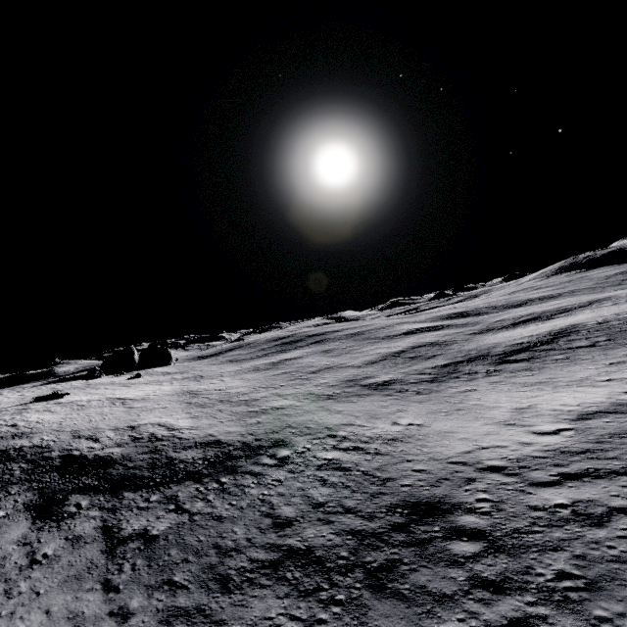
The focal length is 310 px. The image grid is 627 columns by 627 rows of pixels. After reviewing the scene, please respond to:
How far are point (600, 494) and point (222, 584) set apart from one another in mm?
14791

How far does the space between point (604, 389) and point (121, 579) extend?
29.6 meters

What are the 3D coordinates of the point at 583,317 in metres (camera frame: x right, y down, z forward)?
(36.11, 0.59, 41.94)

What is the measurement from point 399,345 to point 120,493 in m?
46.2

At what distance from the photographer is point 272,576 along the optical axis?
39.0 feet

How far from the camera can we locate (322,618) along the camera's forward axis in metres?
9.84

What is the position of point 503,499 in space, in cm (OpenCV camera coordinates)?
(782, 766, 1293)

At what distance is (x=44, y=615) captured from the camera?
12023mm

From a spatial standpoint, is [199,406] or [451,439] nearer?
[451,439]

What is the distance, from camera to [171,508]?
57.6ft

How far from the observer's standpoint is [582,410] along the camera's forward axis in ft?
61.9

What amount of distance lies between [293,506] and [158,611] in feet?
21.1

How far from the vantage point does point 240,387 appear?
46.0 metres

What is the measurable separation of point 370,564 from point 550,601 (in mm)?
5345

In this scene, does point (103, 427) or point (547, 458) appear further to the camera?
point (103, 427)

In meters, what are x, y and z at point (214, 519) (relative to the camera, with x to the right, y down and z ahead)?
(-5.06, 10.48, 15.94)

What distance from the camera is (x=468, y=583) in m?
9.73

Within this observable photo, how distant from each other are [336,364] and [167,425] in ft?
89.5

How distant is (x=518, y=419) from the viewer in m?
19.6

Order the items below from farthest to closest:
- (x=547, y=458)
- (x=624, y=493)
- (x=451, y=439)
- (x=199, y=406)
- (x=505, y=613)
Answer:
(x=199, y=406) > (x=451, y=439) > (x=547, y=458) > (x=624, y=493) > (x=505, y=613)

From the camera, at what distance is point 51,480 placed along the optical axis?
71.9 feet

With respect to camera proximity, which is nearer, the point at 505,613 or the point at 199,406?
the point at 505,613

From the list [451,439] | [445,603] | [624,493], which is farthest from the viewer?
[451,439]
